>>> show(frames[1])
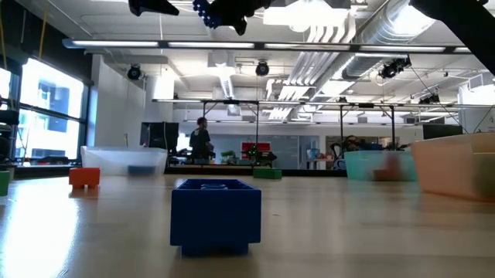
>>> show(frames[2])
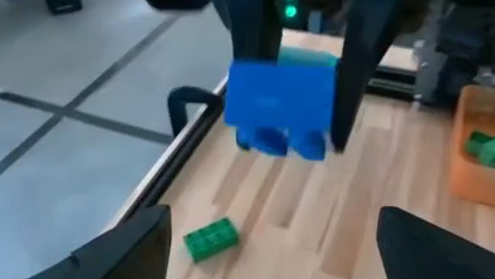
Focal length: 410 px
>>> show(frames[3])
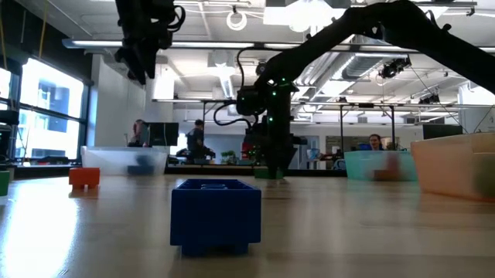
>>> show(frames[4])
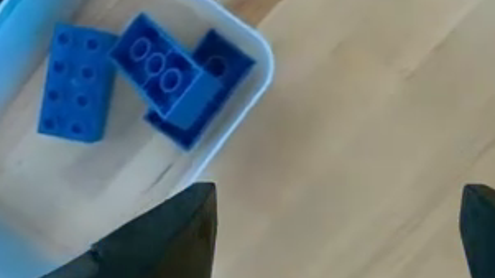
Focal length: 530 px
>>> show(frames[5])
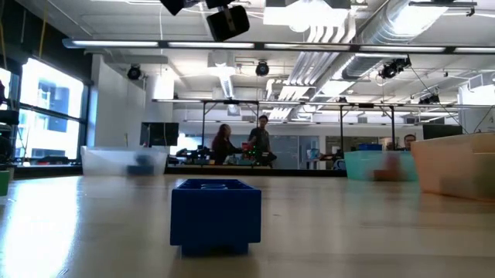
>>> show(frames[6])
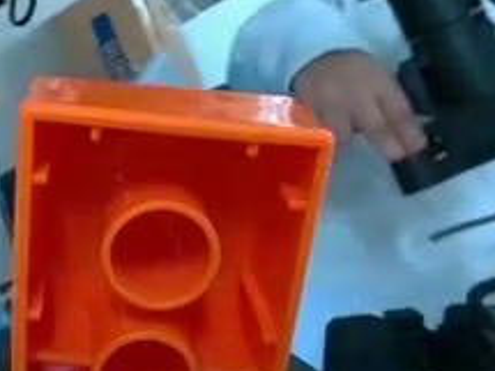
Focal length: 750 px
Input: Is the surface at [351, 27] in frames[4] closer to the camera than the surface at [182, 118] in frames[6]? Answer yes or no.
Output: no
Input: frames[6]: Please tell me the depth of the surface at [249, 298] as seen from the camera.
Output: 9 centimeters
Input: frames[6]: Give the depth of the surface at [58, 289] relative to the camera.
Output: 8 centimeters
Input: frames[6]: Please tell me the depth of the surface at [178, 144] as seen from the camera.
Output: 8 centimeters
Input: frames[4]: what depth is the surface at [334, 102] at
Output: 33 centimeters
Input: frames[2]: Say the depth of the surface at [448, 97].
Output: 69 centimeters
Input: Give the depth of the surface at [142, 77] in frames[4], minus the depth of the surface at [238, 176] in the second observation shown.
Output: -30 centimeters
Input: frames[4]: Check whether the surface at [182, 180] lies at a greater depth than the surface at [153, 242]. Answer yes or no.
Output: yes
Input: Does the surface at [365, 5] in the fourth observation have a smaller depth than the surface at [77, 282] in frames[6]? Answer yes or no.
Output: no
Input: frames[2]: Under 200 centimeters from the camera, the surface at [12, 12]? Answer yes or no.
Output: no
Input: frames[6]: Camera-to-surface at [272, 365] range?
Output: 8 centimeters
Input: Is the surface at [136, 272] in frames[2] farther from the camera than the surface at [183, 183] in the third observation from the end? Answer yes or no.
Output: no
